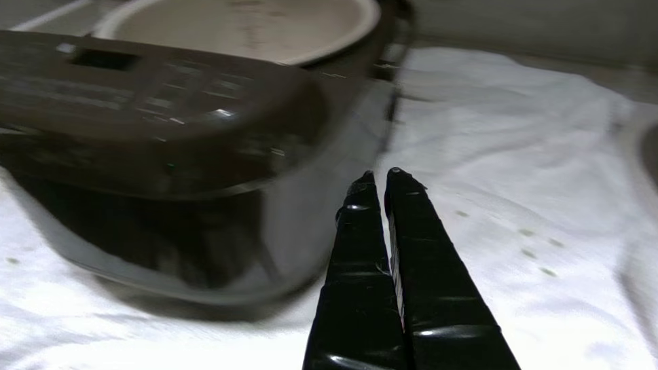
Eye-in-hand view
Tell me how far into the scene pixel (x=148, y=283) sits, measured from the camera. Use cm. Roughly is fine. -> about 30cm
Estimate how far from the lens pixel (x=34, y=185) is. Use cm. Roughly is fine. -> about 26cm
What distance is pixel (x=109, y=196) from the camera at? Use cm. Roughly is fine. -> about 24cm
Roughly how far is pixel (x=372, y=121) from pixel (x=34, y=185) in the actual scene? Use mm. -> about 233mm
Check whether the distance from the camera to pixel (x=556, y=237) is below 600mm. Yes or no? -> yes
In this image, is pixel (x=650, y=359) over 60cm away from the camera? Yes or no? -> no
